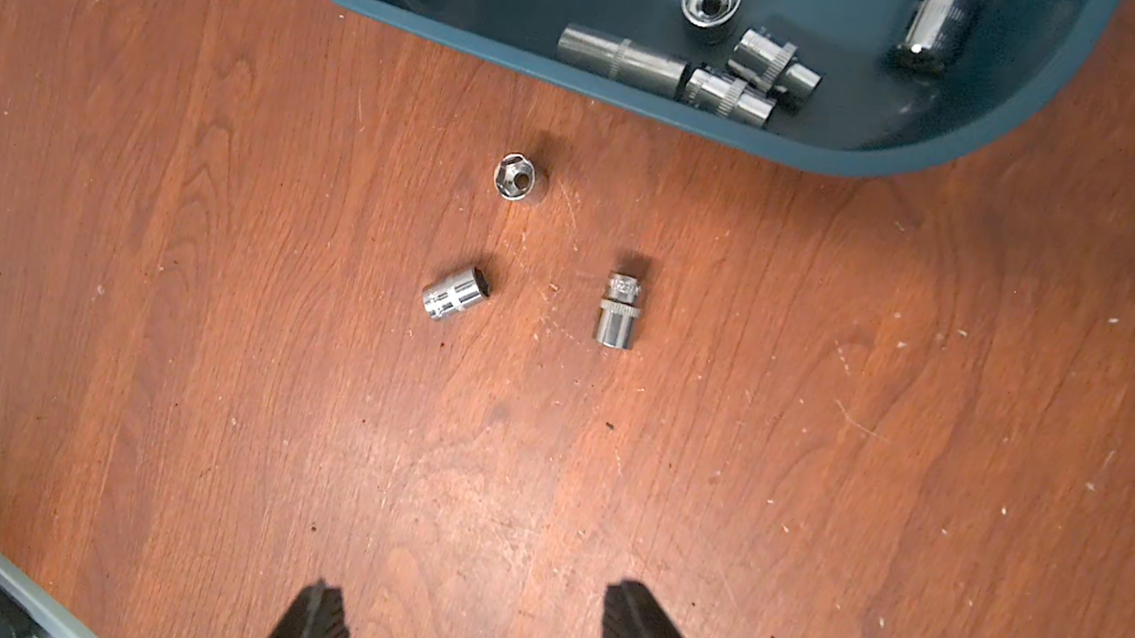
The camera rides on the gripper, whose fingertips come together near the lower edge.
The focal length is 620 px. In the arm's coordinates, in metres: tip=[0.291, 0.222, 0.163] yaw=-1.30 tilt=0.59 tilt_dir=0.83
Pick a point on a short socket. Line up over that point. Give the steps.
Short socket: at (447, 297)
Where the gripper would land: (620, 429)
Gap right in the picture ≈ -0.068 m
Gap up in the picture ≈ 0.047 m
Picture right, in the arm's axes = (cos(yaw), sin(yaw)) = (cos(-1.30), sin(-1.30)) = (0.267, -0.964)
Picture up, in the arm's axes = (-sin(yaw), cos(yaw)) = (0.964, 0.267)
Move = gap right × picture right + gap up × picture up = -0.068 × (0.267, -0.964) + 0.047 × (0.964, 0.267) = (0.027, 0.078) m
Target = tip + move = (0.291, 0.222) + (0.027, 0.078) = (0.318, 0.300) m
Distance to move = √(0.027² + 0.078²) = 0.083 m
Lined up before moving (within 0.02 m)? 0.083 ≥ 0.02, so no
